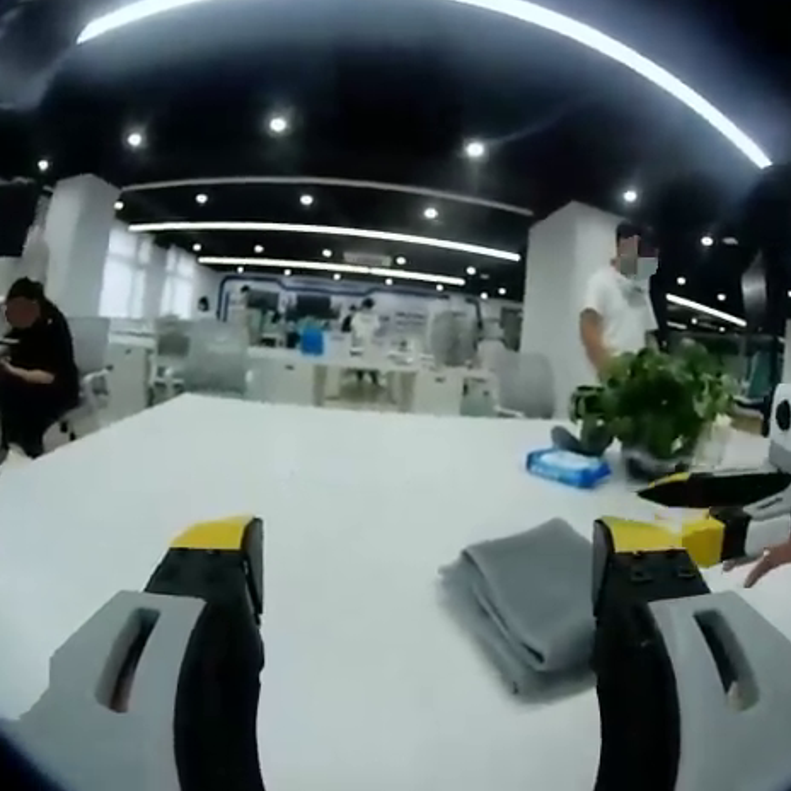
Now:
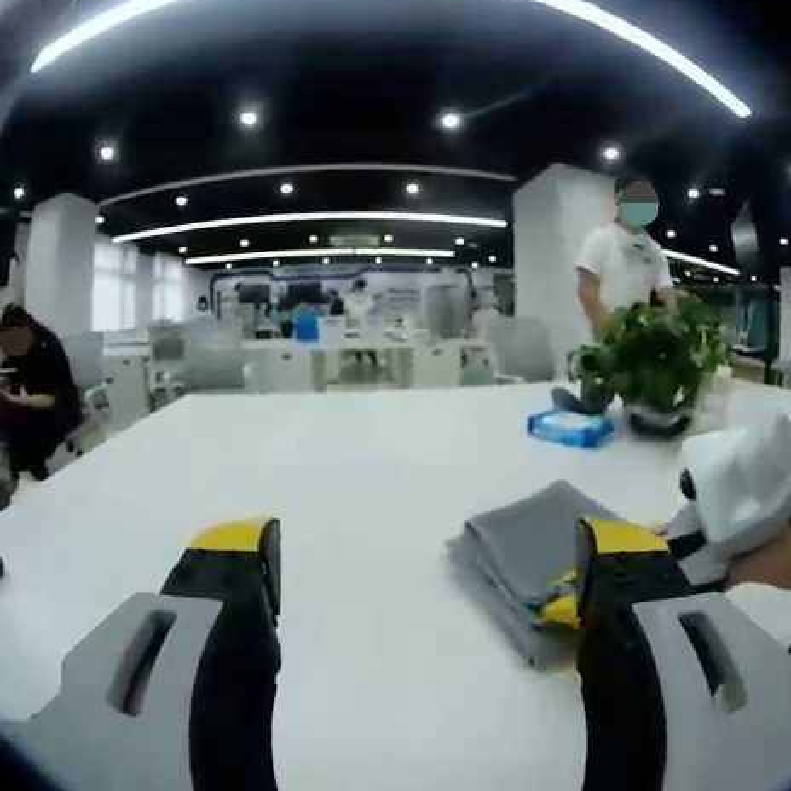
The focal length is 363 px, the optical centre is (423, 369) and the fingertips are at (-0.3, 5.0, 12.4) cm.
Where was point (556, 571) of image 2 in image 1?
[547, 610]
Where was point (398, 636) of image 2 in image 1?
[387, 655]
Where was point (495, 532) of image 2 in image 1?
[491, 563]
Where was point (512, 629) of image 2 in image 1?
[501, 658]
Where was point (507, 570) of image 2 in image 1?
[501, 601]
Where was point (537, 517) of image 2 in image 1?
[534, 552]
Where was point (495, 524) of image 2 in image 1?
[492, 554]
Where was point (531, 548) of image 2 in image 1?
[526, 581]
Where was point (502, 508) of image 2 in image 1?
[499, 540]
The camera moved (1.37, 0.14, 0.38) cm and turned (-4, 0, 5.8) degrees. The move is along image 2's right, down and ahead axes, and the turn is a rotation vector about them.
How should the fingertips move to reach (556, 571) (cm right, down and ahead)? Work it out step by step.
Same point in image 1: (547, 610)
Lens distortion: too large to triangulate
Estimated depth: about 26.3 cm
Right of the camera: about 11.5 cm
Down from the camera: about 17.5 cm
From the fingertips = (right, down, depth) - fingertips = (11.5, 17.5, 26.3) - (-0.3, 5.0, 12.4) = (11.8, 12.5, 13.9) cm
Between the fingers? no
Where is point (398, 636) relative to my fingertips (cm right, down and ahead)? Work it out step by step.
Same point in image 1: (387, 655)
Lens distortion: too large to triangulate
Estimated depth: about 23.0 cm
Right of the camera: about -2.0 cm
Down from the camera: about 21.3 cm
From the fingertips = (right, down, depth) - fingertips = (-2.0, 21.3, 23.0) - (-0.3, 5.0, 12.4) = (-1.7, 16.3, 10.6) cm
Between the fingers? no
